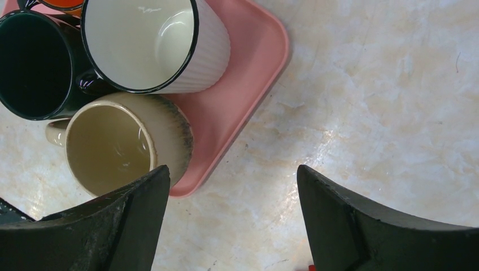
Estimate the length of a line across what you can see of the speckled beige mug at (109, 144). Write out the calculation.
Actual size ≈ 10.5 cm
Edge pixels: (65, 150), (191, 133)
Size in the image = √((191 − 65)² + (150 − 133)²) = 127 px
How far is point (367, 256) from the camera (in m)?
0.071
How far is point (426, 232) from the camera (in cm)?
5.0
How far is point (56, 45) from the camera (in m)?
0.226
